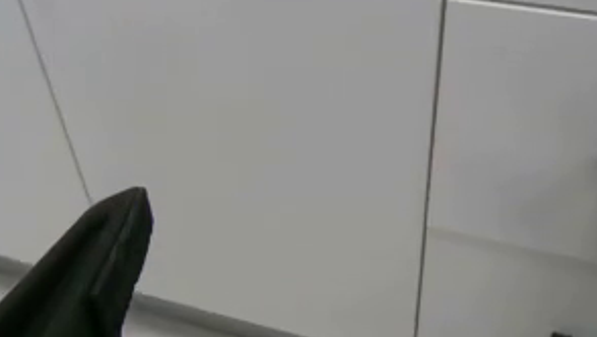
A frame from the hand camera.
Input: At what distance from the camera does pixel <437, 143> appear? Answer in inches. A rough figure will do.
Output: 21 in
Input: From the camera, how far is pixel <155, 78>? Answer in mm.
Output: 624 mm
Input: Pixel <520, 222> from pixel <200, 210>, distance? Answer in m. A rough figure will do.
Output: 0.33 m
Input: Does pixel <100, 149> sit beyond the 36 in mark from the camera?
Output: No
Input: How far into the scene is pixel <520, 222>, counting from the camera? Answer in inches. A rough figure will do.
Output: 22 in
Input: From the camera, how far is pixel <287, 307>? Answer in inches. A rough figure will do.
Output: 29 in
